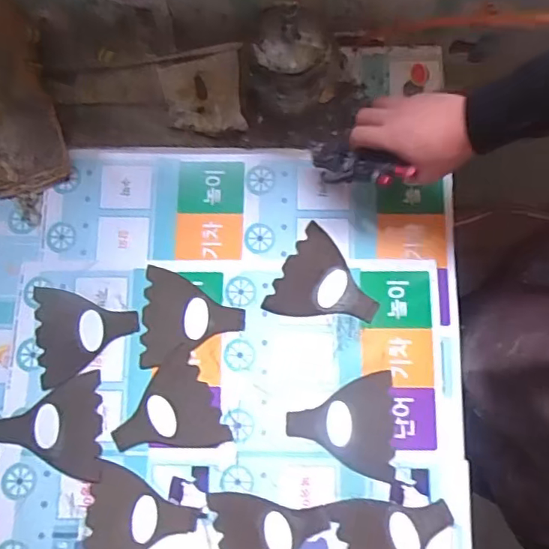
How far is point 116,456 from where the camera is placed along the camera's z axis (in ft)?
2.01

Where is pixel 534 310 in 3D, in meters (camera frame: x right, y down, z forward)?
(0.249, 0.035, 0.506)

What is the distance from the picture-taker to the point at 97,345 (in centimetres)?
63.3

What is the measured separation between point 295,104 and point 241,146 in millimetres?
95

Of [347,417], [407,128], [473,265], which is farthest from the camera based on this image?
[473,265]

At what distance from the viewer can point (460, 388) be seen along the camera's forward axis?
615 mm

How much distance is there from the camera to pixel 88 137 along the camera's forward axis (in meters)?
0.68

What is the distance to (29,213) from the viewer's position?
66.8cm

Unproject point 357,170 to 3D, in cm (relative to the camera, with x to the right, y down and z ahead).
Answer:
(9.1, -11.5, 58.3)

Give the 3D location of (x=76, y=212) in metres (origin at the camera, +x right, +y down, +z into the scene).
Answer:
(-0.249, -0.078, 0.663)

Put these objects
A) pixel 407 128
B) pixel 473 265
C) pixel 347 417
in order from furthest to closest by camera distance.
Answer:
pixel 473 265
pixel 347 417
pixel 407 128

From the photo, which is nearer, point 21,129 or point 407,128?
point 407,128

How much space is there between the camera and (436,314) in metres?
0.63

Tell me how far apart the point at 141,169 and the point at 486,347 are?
1.511ft

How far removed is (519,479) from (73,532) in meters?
0.50

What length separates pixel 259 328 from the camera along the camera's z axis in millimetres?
636

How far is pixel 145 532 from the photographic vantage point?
1.960 feet

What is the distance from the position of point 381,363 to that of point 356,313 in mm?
65

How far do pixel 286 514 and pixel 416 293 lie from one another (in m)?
0.30

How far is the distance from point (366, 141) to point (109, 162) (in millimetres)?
324

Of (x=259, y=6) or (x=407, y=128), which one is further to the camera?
(x=259, y=6)

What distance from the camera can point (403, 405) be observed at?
2.015 ft
